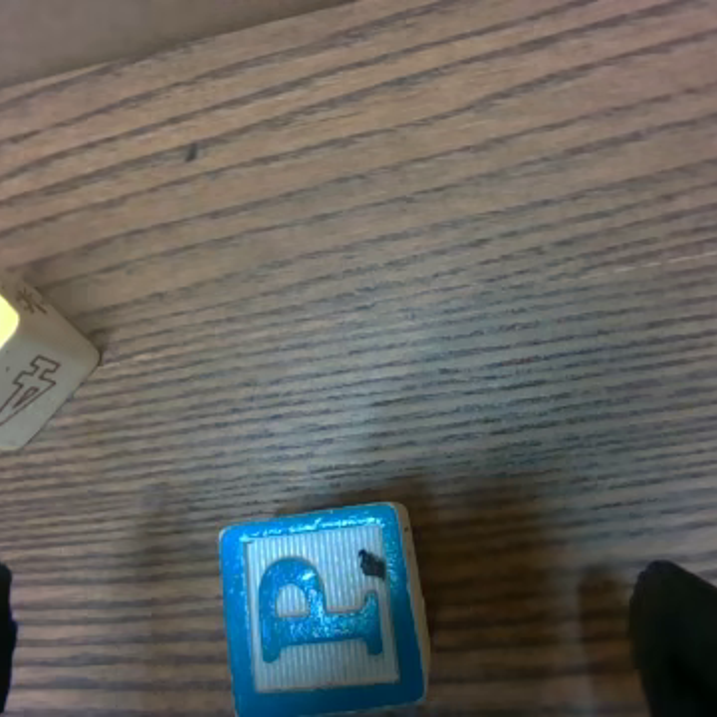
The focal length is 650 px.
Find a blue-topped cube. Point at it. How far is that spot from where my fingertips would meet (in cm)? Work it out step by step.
Where the fingertips would meet: at (335, 593), depth ~ 9.5 cm
Blue-topped cube: at (323, 594), depth ~ 9.9 cm
Forward = object depth - fingertip depth = 9.9 - 9.5 = 0.4 cm
Right of the fingertips ~ -0.2 cm
Down from the fingertips ~ 0.2 cm
Total distance = sqrt(forward**2 + right**2 + down**2) = sqrt(0.4**2 + (-0.2)**2 + 0.2**2) = 0.5 cm
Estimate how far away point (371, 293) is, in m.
0.14
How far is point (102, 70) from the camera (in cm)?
17.1
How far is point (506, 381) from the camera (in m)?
0.13
